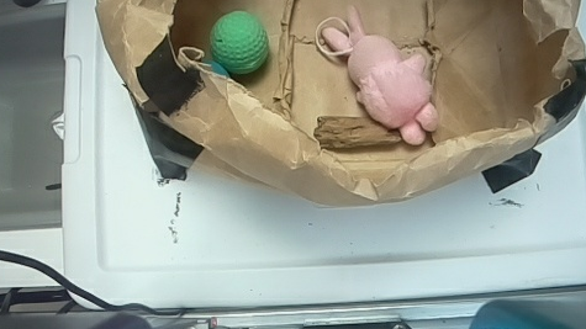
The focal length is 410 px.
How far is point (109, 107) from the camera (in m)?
0.298
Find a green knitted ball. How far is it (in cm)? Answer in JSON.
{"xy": [239, 41], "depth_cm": 25.9}
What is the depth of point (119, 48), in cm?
19.3
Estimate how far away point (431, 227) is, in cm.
28.6
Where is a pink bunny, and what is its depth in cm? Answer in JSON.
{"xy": [396, 90], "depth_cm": 25.9}
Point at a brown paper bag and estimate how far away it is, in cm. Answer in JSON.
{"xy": [486, 4], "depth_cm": 29.3}
